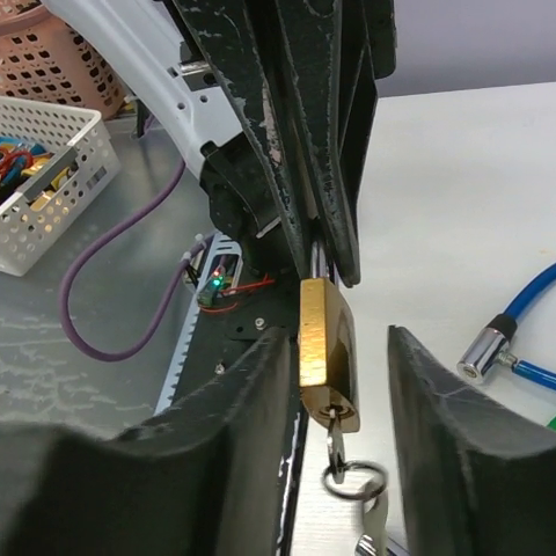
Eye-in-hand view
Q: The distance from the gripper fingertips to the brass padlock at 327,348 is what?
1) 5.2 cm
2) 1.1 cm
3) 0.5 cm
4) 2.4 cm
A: 4
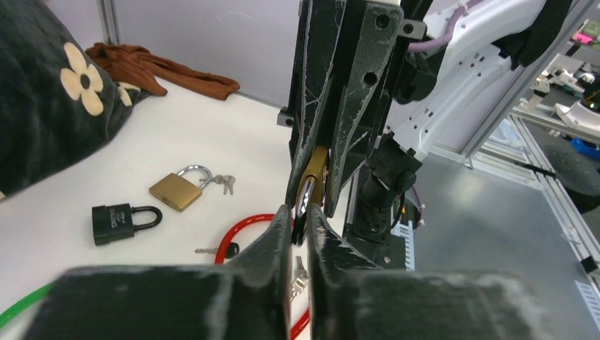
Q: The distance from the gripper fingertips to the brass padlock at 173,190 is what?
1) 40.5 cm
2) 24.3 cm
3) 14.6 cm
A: 1
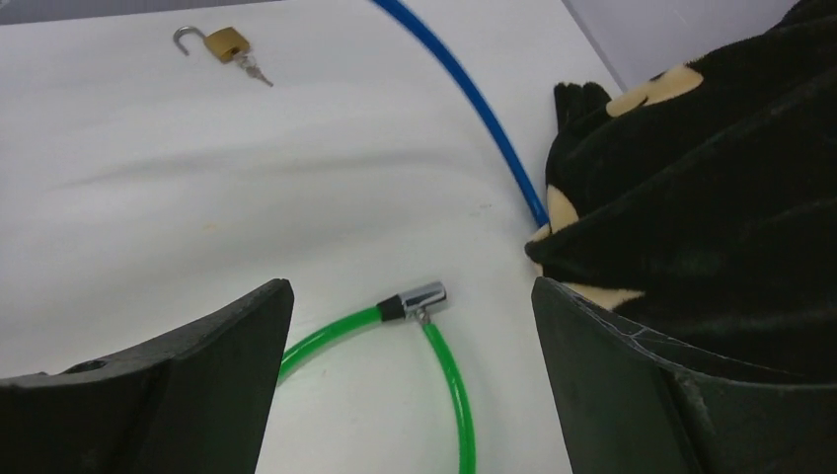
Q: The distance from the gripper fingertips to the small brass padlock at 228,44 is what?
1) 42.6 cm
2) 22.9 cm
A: 1
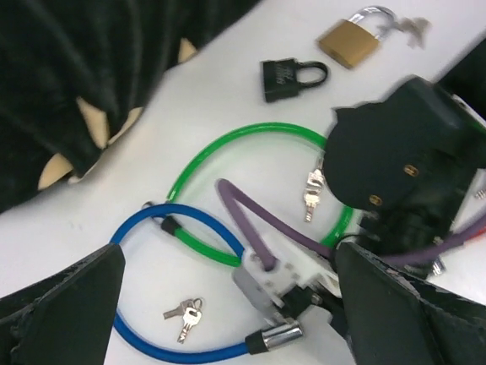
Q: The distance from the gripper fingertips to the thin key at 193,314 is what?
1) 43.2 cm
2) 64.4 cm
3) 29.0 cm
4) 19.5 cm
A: 3
